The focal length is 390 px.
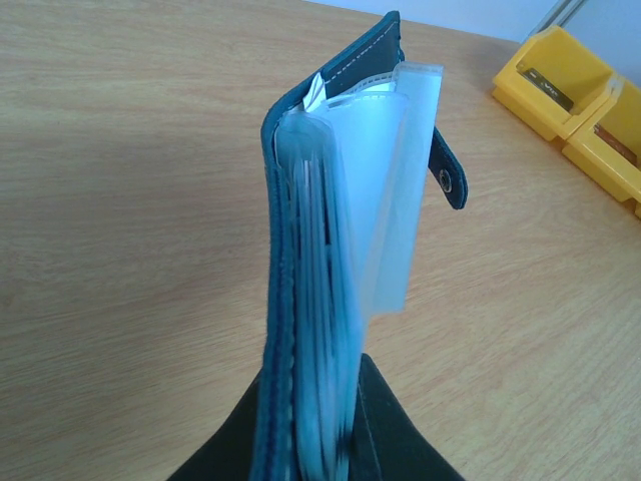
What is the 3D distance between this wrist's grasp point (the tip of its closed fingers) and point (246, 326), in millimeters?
135

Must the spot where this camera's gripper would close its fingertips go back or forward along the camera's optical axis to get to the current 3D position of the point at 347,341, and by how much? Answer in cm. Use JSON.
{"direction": "back", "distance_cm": 2.6}

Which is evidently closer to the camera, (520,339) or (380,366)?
(380,366)

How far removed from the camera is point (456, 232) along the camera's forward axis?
342mm

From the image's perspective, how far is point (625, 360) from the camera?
33.7 centimetres

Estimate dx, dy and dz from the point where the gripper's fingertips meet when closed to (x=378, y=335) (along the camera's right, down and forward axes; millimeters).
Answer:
(39, 29, 158)

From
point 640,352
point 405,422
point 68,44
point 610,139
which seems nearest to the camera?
point 405,422

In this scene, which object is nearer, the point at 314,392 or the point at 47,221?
the point at 314,392

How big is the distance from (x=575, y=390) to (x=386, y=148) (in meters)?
0.292

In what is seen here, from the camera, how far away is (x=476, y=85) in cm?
53.7

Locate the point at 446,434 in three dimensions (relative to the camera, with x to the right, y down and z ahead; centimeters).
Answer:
(7.7, 11.8, 23.3)

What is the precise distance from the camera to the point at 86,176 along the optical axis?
0.235 meters

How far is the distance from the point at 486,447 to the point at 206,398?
6.79 inches

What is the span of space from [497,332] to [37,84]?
368 mm

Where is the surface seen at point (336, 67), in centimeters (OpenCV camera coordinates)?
(0.5, -4.6, 10.5)

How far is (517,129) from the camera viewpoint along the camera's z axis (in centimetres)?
50.9

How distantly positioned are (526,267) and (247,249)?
257mm

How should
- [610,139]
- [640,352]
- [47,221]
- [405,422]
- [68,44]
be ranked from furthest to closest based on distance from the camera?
[610,139] > [640,352] > [68,44] > [47,221] > [405,422]

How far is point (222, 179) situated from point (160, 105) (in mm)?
78

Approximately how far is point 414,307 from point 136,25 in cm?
32.3

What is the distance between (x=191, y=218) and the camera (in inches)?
9.73

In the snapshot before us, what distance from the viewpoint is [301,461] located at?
0.175 feet

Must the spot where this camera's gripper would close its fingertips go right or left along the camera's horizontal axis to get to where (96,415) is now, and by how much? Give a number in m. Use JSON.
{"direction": "left", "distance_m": 0.099}

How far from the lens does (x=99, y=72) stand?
0.933ft

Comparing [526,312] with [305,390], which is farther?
[526,312]

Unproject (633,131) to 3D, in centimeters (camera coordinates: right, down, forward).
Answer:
(46.7, -15.6, 57.4)

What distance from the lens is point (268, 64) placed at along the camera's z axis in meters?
0.372
